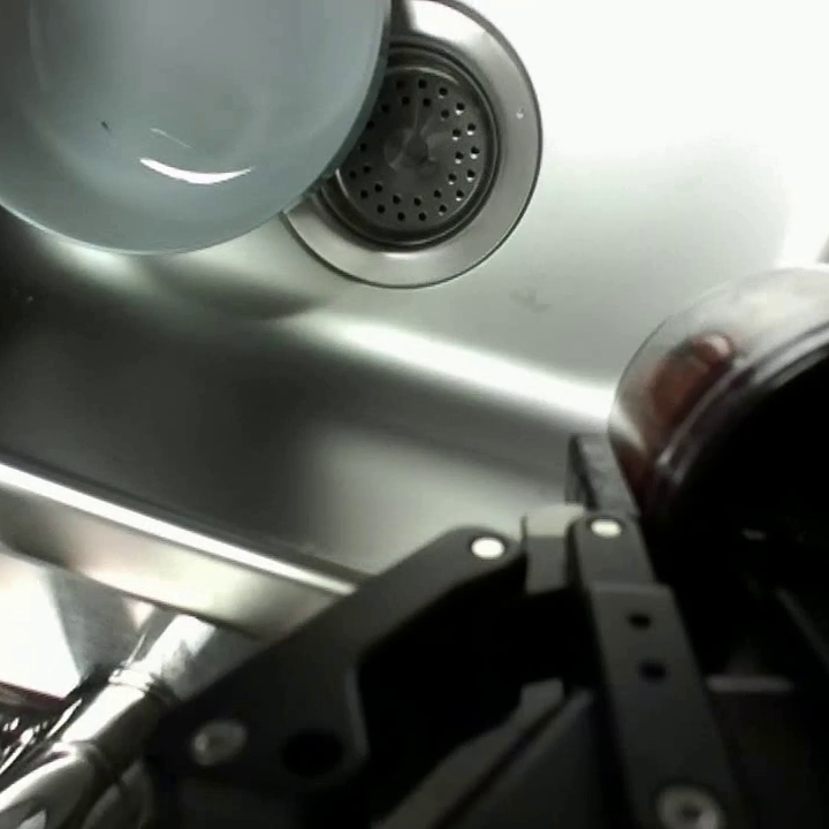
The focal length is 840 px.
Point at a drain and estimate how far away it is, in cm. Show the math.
Pixel: (404, 188)
Endpoints: (380, 241), (464, 71)
Size in the image = √((464 − 380)² + (241 − 71)²) = 190 px
Physical size ≈ 7.7 cm
Depth = focal length × physical size / size in the image = 840 × 7.7 / 190 = 34.0 cm
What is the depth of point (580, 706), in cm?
9.3
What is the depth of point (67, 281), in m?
0.365
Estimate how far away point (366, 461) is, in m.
0.362
